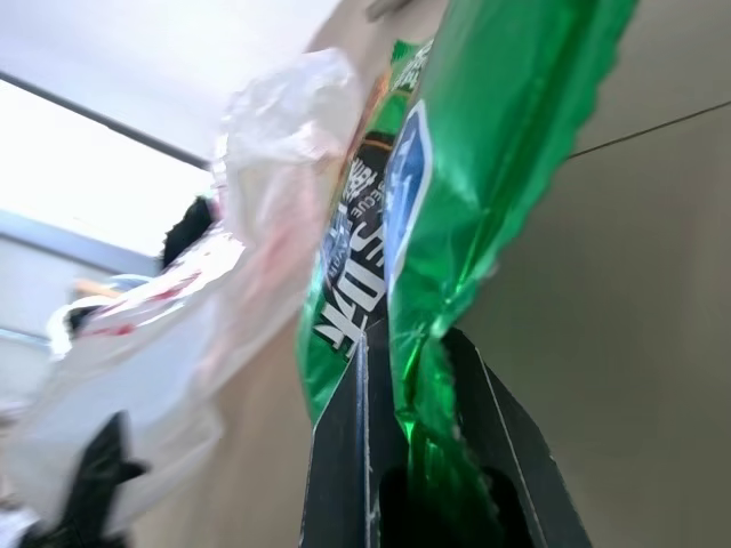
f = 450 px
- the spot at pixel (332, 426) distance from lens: 66 millimeters
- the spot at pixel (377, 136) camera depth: 127 millimeters
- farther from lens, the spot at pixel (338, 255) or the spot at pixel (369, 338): the spot at pixel (338, 255)
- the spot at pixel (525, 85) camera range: 67 millimeters
